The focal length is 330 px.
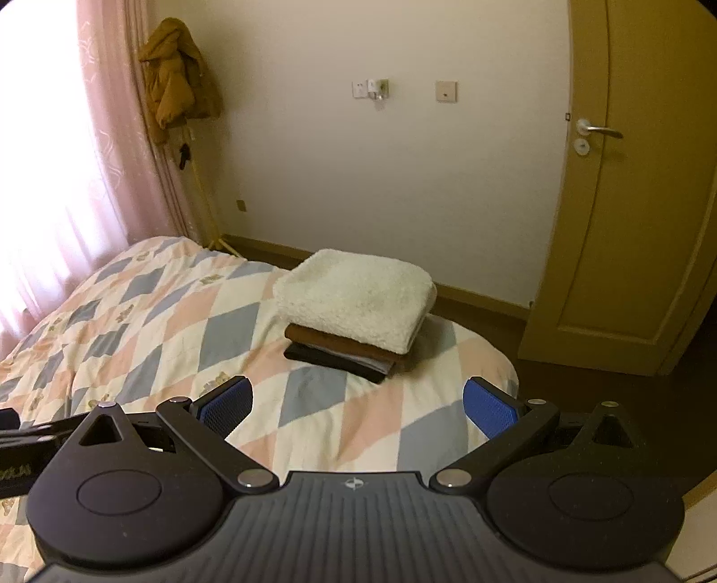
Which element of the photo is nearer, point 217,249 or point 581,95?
point 581,95

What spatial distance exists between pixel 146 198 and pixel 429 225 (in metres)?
1.677

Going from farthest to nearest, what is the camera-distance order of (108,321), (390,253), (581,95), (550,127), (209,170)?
(209,170) > (390,253) > (550,127) > (108,321) > (581,95)

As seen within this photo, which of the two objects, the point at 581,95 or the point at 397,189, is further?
the point at 397,189

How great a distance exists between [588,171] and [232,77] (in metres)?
1.837

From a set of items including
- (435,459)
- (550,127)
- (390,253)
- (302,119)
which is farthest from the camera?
(390,253)

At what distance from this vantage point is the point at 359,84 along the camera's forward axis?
129.1cm

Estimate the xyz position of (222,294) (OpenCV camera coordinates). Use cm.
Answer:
(-35.5, -2.5, 83.2)

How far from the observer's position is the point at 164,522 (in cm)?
3.9

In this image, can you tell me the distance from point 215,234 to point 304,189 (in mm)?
820

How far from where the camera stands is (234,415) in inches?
4.48

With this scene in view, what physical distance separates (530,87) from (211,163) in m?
1.955

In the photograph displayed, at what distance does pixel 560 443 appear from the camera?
0.076 metres

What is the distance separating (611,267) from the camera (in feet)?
3.188

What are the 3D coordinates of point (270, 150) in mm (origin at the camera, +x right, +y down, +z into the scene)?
(-501, -883, 1740)

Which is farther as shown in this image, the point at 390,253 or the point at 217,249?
the point at 217,249

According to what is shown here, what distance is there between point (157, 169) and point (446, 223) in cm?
169.2

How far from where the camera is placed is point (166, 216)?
1.808 meters

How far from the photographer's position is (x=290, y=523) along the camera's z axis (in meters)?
0.045

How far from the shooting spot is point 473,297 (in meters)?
1.673

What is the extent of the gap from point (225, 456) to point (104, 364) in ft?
3.205

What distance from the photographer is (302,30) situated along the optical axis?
3.946ft

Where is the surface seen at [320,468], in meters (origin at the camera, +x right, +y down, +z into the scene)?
(-0.063, 0.279, 0.518)
